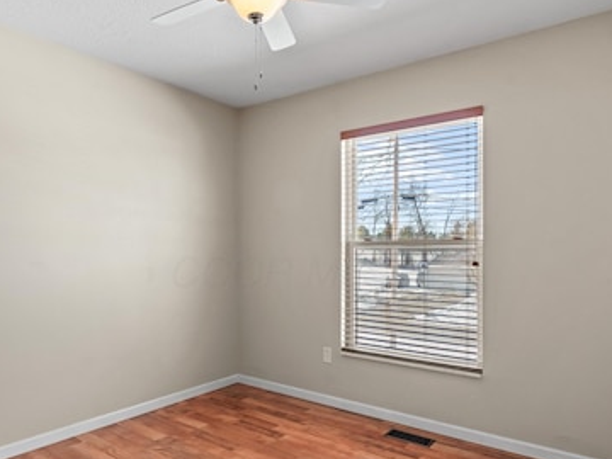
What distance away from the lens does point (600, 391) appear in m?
2.55

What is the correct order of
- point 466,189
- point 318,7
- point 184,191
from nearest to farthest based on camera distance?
point 318,7, point 466,189, point 184,191

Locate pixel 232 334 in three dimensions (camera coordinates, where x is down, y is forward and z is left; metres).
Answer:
(0.93, 4.09, 0.66)

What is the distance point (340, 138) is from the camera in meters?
3.64

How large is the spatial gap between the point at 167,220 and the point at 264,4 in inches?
79.9

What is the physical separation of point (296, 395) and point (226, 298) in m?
1.01

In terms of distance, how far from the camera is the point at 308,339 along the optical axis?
372 cm

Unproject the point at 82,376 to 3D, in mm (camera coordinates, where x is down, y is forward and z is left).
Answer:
(970, 2960, 1471)

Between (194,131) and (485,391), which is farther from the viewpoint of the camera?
(194,131)

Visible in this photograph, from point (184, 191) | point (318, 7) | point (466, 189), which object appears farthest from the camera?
point (184, 191)

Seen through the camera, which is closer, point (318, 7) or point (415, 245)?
point (318, 7)

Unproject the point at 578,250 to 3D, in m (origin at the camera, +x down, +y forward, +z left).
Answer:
(0.13, 2.66, -1.47)

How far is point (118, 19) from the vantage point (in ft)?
8.72

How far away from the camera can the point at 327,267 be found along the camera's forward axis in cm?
365

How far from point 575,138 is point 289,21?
1.68 metres

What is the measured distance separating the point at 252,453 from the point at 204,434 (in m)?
0.43

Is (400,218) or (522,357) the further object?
(400,218)

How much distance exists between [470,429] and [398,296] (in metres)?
0.96

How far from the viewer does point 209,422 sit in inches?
124

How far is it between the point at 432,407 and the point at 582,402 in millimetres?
864

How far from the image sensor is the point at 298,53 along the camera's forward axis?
3139 millimetres

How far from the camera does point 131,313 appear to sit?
3.29 m

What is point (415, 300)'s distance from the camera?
129 inches
